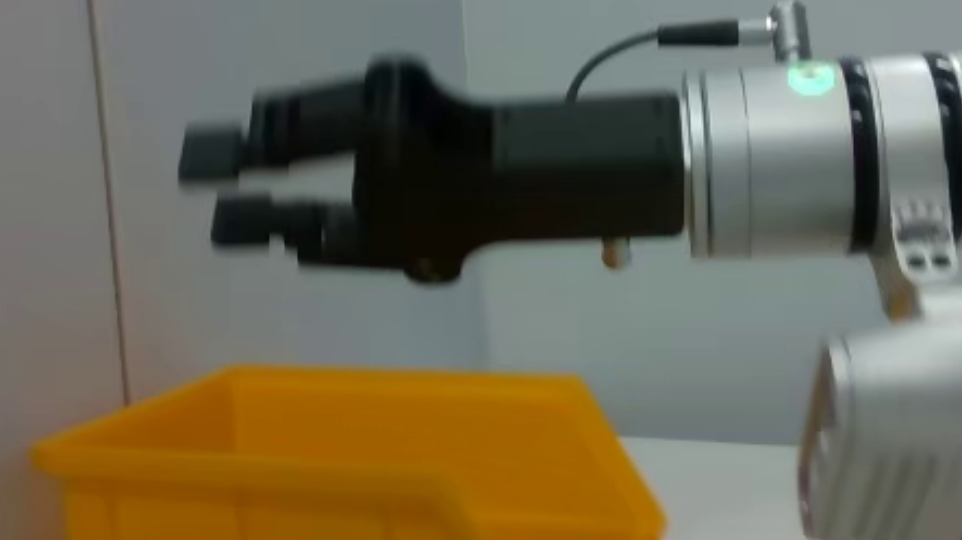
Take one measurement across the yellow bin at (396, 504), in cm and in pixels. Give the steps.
Physical size ≈ 24.4 cm
Edge pixels: (64, 537), (663, 537)
Apparent size = 663 - 64 = 599 px
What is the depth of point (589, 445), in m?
0.565
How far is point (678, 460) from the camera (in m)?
0.844
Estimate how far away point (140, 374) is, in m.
0.619
